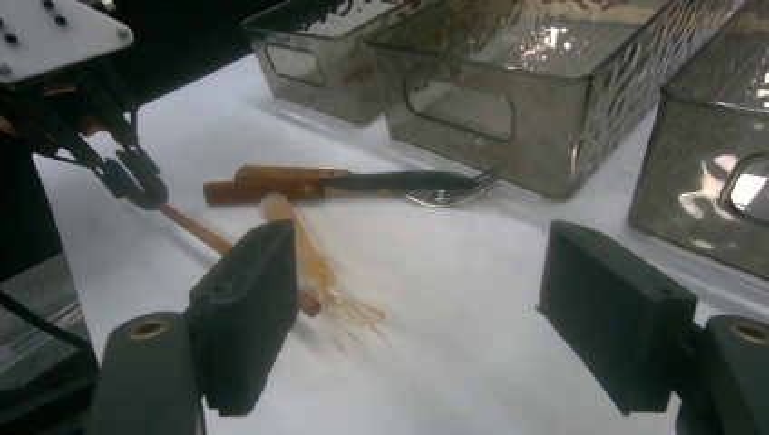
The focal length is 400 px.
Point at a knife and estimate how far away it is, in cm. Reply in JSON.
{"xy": [242, 191], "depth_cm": 28.7}
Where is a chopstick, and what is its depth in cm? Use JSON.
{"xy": [216, 243], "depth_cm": 26.1}
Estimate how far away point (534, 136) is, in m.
0.21
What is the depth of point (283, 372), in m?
0.19
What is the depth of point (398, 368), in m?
0.18
